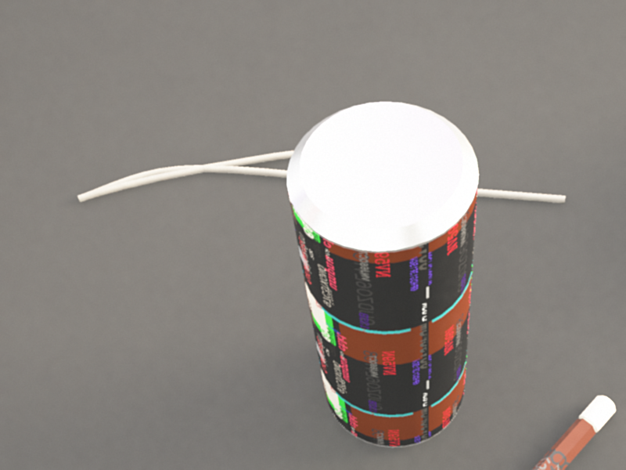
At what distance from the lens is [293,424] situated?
0.376 m

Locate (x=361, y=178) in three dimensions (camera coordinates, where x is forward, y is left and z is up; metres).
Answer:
(0.270, -0.013, 0.015)

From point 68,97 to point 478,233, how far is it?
0.214 meters

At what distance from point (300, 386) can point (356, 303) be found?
0.109 meters

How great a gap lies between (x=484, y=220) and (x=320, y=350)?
0.122 metres

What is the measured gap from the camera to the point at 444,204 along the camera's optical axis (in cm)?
26.2

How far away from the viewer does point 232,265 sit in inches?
16.57

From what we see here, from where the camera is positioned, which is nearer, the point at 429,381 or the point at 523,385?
the point at 429,381

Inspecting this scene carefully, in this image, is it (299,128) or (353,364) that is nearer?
(353,364)

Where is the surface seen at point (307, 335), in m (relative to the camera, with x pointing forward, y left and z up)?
(0.397, 0.002, -0.040)

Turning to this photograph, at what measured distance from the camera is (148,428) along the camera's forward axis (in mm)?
380

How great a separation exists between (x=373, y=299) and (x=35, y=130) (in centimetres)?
25.8

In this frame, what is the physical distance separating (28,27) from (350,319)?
12.25 inches

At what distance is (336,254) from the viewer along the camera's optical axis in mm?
268

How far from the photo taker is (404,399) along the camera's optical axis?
0.331 metres

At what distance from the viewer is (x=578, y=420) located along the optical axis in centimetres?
36.0

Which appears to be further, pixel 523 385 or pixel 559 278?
pixel 559 278

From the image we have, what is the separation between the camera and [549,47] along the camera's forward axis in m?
0.478

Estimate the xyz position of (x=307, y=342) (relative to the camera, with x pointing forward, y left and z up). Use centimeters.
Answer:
(39.6, 0.2, -4.3)

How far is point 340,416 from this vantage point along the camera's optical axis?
36.2cm

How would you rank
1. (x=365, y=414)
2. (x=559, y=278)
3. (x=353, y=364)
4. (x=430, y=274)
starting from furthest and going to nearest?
(x=559, y=278), (x=365, y=414), (x=353, y=364), (x=430, y=274)

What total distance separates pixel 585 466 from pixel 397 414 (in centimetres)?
7.4

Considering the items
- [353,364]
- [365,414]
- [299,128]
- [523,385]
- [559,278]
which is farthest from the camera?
[299,128]
